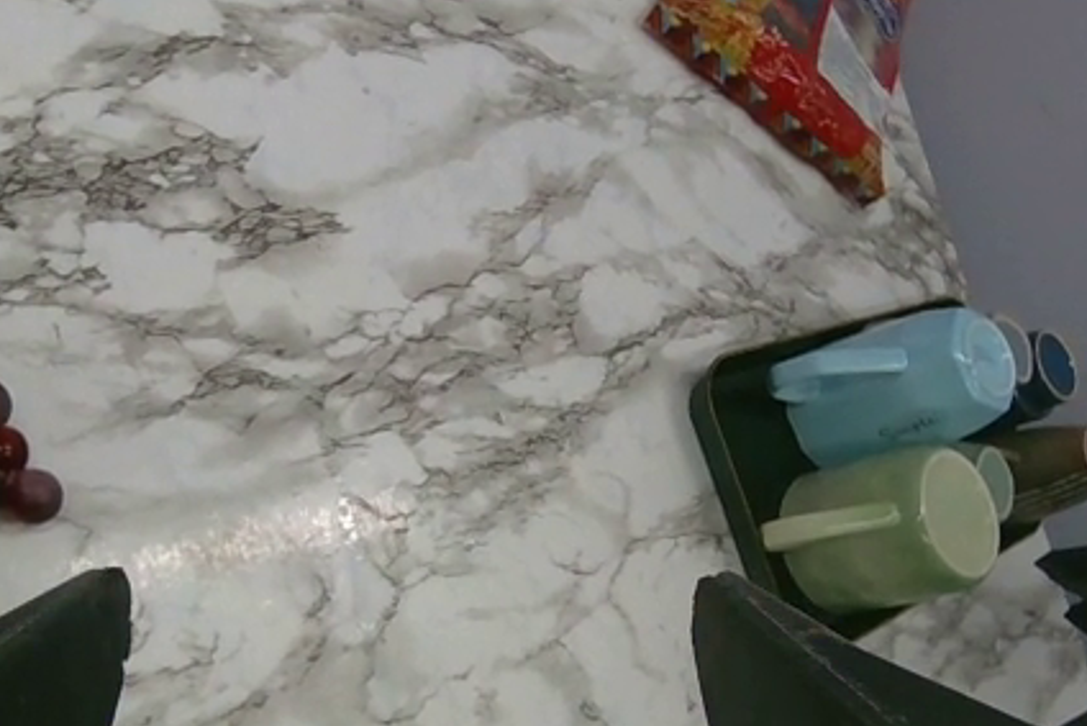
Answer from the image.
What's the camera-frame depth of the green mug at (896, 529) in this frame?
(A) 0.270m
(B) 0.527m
B
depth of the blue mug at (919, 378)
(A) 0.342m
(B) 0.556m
B
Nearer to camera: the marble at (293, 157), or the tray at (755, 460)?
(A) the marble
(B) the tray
A
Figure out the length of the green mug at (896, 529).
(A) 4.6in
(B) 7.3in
A
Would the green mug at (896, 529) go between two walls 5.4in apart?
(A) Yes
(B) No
A
